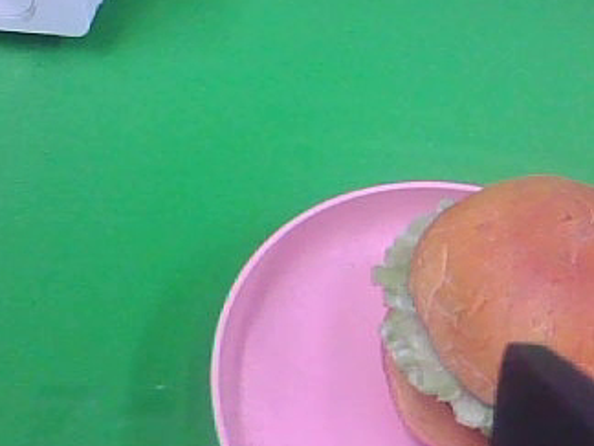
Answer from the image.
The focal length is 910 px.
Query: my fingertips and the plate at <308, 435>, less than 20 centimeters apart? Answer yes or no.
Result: No.
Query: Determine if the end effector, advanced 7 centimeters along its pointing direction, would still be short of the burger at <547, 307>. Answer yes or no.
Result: Yes.
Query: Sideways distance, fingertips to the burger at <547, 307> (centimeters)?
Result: Approximately 10.9 centimeters to the right.
